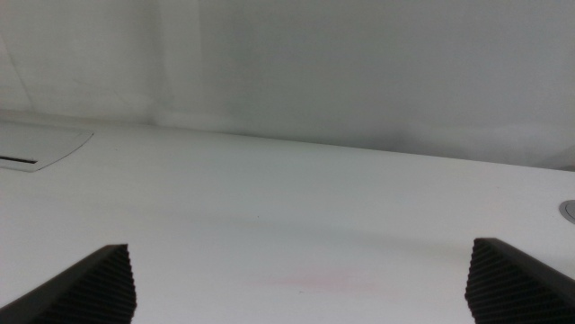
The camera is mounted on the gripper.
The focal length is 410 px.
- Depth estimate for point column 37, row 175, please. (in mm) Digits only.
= 510
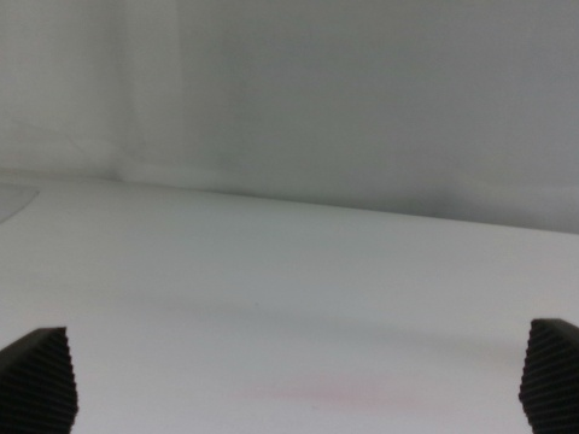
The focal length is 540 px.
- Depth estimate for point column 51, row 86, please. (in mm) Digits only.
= 612
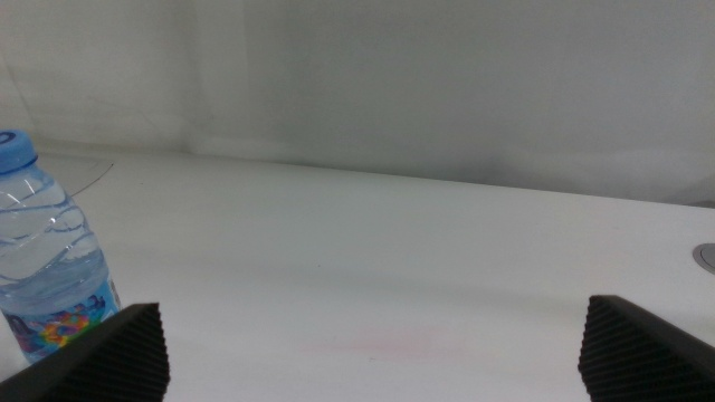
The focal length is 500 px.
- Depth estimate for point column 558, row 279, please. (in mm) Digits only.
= 425
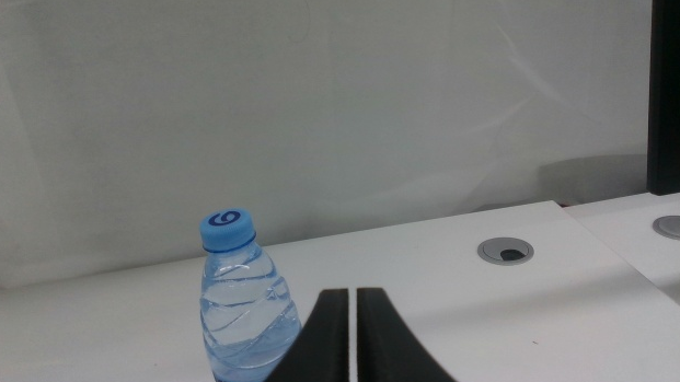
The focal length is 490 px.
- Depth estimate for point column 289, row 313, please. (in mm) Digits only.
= 314
